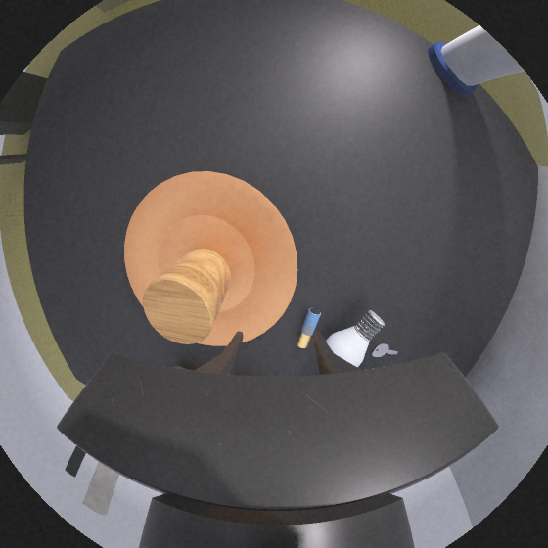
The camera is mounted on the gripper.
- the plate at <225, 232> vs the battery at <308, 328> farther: The battery.
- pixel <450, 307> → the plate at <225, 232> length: 348 millimetres.
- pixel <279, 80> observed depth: 131 millimetres.
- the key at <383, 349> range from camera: 249 millimetres.
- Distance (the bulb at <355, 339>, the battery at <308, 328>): 54 millimetres.
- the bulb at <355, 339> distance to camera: 197 millimetres.
